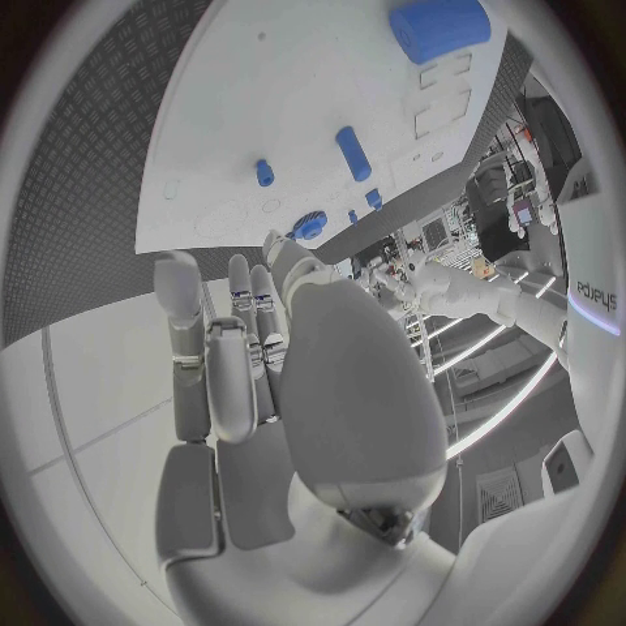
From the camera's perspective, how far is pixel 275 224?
0.833 feet

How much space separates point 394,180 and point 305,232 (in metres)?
0.17

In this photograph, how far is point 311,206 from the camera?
0.807ft

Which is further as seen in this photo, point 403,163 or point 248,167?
point 403,163

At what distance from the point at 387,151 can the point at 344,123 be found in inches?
3.48

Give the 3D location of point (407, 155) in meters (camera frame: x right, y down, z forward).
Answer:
(0.139, -0.172, 0.180)

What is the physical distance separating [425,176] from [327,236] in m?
0.25

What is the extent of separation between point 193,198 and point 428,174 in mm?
379

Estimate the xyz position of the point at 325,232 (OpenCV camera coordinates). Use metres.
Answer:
(0.043, -0.142, 0.375)

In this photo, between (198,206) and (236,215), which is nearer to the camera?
(198,206)

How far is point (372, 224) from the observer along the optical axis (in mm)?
469

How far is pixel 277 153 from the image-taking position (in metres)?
0.13

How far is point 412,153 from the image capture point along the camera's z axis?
175 mm

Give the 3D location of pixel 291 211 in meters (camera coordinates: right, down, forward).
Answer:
(-0.021, -0.116, 0.237)

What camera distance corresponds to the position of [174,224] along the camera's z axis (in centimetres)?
14.6

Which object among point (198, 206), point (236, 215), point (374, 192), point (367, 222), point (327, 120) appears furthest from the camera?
point (367, 222)

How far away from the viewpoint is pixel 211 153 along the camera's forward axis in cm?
9.9

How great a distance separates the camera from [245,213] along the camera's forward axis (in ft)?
0.63

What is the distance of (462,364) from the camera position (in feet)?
7.37

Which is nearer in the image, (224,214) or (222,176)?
(222,176)

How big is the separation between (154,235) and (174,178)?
0.07m

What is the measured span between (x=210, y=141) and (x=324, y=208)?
0.20 metres

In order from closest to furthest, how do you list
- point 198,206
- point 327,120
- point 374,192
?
point 327,120, point 198,206, point 374,192
